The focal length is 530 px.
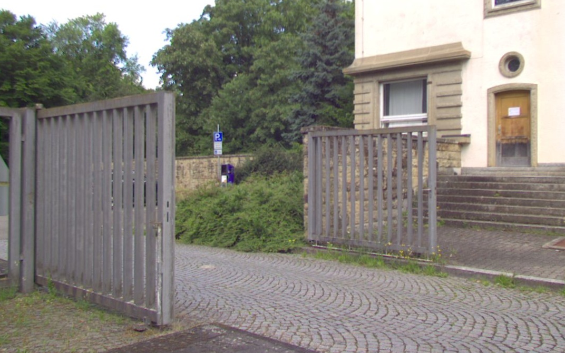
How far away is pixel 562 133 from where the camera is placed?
45.0 ft

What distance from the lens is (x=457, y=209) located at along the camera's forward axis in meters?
12.5

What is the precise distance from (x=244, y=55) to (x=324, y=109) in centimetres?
2809

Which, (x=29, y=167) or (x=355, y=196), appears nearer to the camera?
(x=29, y=167)

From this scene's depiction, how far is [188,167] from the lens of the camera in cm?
2958

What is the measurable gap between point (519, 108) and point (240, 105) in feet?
94.1

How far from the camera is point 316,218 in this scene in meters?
10.5

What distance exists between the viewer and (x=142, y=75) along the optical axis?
235ft

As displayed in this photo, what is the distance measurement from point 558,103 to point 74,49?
2605 inches

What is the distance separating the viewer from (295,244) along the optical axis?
419 inches

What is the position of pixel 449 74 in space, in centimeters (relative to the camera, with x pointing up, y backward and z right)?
(300, -1575, 502)

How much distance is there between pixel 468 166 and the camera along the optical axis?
1545 cm

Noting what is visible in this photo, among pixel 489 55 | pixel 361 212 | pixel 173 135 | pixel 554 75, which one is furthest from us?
pixel 489 55

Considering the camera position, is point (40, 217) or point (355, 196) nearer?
point (40, 217)

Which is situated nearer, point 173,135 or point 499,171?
point 173,135

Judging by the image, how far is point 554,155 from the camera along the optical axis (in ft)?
45.5

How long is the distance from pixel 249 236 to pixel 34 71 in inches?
1888

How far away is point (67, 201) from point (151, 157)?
64.9 inches

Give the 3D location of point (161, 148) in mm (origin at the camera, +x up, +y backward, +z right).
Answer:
(250, -4778, -1105)

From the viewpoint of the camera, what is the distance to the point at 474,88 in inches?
601

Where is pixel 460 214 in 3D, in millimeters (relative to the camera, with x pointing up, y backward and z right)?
(-849, -12214, 4122)

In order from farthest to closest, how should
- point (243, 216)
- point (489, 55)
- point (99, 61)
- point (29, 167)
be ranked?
point (99, 61) > point (489, 55) > point (243, 216) > point (29, 167)

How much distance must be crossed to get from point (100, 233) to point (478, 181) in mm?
10382
